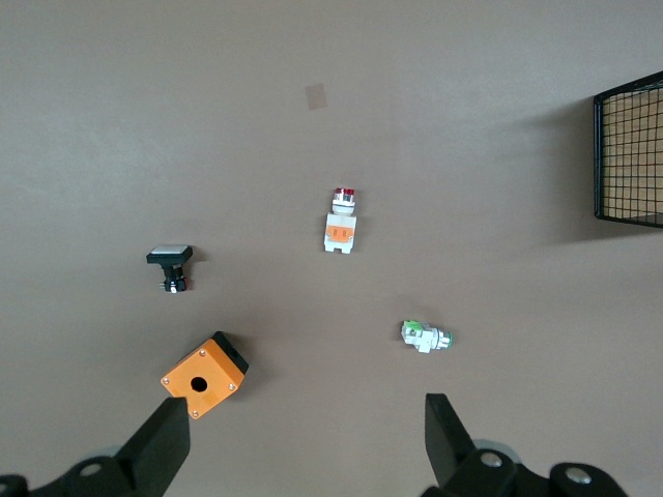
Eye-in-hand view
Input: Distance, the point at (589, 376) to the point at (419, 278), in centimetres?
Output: 29
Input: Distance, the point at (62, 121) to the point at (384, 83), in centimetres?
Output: 42
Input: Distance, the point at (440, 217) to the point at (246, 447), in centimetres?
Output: 44
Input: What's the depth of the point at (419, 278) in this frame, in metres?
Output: 0.55
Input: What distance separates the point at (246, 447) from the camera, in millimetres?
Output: 605
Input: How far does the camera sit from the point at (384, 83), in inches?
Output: 20
